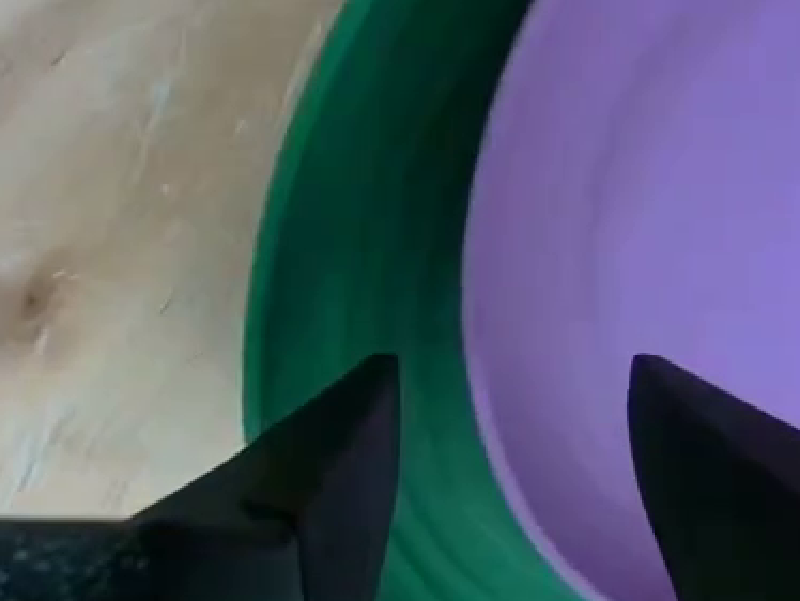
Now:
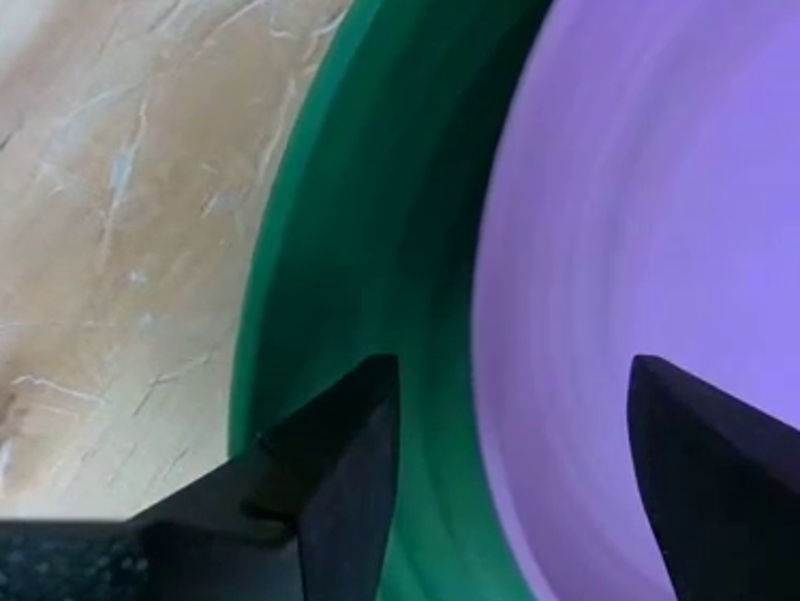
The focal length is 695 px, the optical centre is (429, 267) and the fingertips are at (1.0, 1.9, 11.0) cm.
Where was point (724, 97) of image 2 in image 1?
[715, 61]
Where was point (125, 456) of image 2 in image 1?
[149, 351]
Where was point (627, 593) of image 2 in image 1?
[606, 527]
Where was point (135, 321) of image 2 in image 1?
[165, 229]
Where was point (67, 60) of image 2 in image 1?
out of view
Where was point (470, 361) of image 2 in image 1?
[461, 315]
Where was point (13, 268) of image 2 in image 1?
[59, 174]
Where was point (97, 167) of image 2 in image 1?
[138, 88]
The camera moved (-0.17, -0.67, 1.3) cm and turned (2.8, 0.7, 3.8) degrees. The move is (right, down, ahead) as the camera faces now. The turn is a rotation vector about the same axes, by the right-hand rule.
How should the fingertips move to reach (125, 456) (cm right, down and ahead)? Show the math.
In image 1: (149, 351)
Lens distortion: small
With the camera's turn undone = (149, 351) rotated by (-2.8, -0.7, -3.8) degrees = (144, 405)
Disparity in y = 405 - 456 = -51 px
Pixels from centre = 405 - 267 = 138 px
Depth = (focal length × move down - pixels from centre × move ahead) / disparity = (695 × (-0.67) - 138 × 1.3) / (-51) = (-465.65 - 179.4) / (-51) = -645.05 / (-51) = 12.6 cm
Right of the camera = (x - centre x) × depth / focal length = (125 - 429) × 12.6 / 695 = -5.5 cm
Down from the camera = (y - centre y) × depth / focal length = (456 - 267) × 12.6 / 695 = 3.4 cm
Offset = (right, down, depth) - fingertips = (-5.5, 3.4, 12.6) - (1.0, 1.9, 11.0) = (-6.5, 1.5, 1.6) cm
Between the fingers? no
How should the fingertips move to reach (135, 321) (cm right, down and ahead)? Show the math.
In image 1: (165, 229)
Lens distortion: small
With the camera's turn undone = (165, 229) rotated by (-2.8, -0.7, -3.8) degrees = (155, 281)
Disparity in y = 281 - 321 = -40 px
Pixels from centre = 281 - 267 = 14 px
Depth = (focal length × move down - pixels from centre × move ahead) / disparity = (695 × (-0.67) - 14 × 1.3) / (-40) = (-465.65 - 18.2) / (-40) = -483.85 / (-40) = 12.1 cm
Right of the camera = (x - centre x) × depth / focal length = (135 - 429) × 12.1 / 695 = -5.1 cm
Down from the camera = (y - centre y) × depth / focal length = (321 - 267) × 12.1 / 695 = 0.9 cm
Offset = (right, down, depth) - fingertips = (-5.1, 0.9, 12.1) - (1.0, 1.9, 11.0) = (-6.1, -1.0, 1.1) cm
Between the fingers? no
